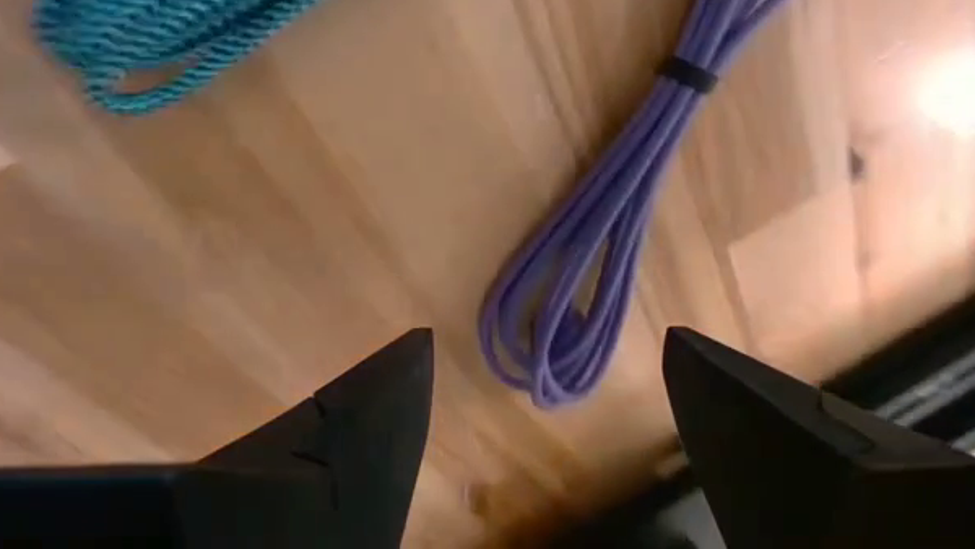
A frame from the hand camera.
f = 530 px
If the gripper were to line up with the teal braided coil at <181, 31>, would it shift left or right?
Left.
